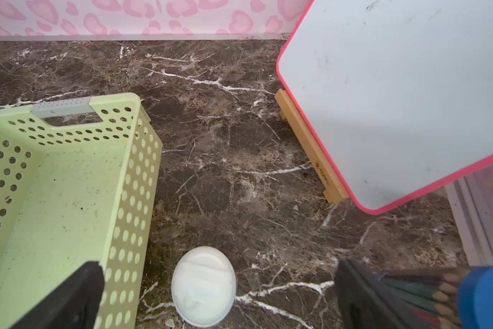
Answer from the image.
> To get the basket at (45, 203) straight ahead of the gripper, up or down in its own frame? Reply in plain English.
The gripper should go down.
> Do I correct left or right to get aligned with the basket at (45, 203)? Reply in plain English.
Hmm, left.
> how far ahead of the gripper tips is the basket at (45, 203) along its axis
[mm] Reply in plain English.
Approx. 181 millimeters.
